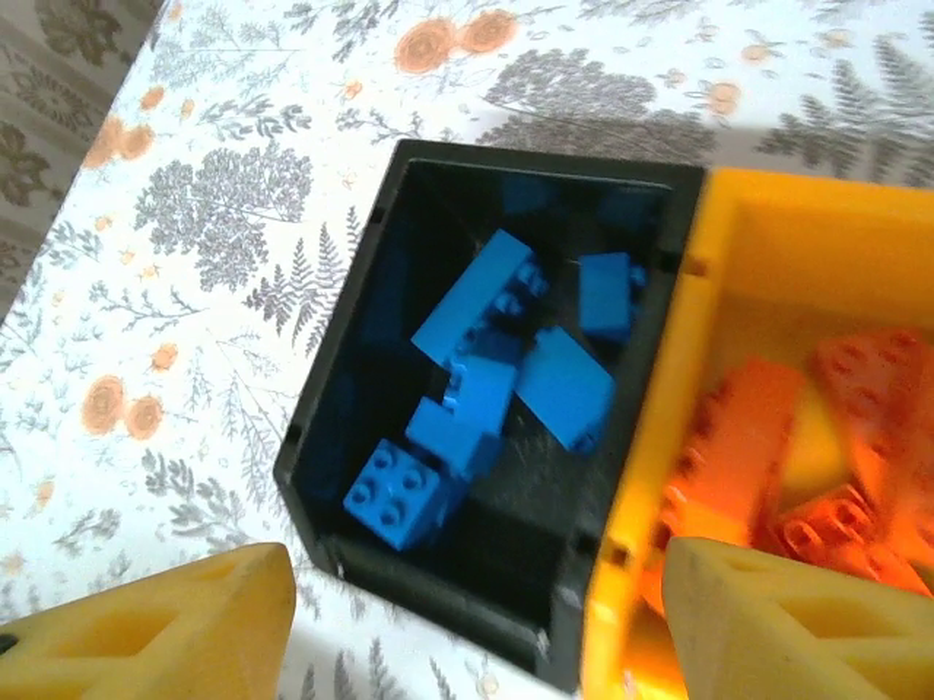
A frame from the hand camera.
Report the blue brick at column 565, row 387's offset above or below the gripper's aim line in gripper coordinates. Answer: down: 3.6 centimeters
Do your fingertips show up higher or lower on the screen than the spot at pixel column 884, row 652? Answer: higher
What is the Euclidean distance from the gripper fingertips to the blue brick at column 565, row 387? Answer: 13.6 centimeters
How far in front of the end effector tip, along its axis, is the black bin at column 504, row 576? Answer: 10.9 centimeters
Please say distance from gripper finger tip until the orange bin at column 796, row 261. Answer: 16.3 centimeters
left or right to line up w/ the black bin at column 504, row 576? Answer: right
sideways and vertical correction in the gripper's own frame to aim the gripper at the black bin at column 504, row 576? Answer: right: 1.4 centimeters and down: 11.9 centimeters
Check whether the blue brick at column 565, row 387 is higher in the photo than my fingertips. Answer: yes
